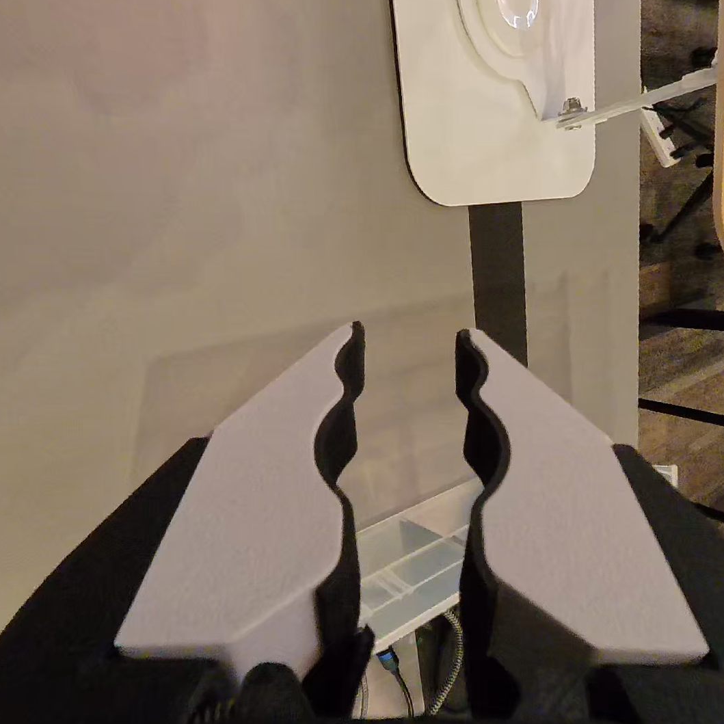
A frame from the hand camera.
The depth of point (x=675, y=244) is 1.844 metres.
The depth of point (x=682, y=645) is 0.059 metres.
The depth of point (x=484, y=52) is 0.323 metres.
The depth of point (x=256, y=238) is 0.275 metres.
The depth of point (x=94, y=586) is 0.071 metres.
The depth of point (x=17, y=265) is 0.229 metres.
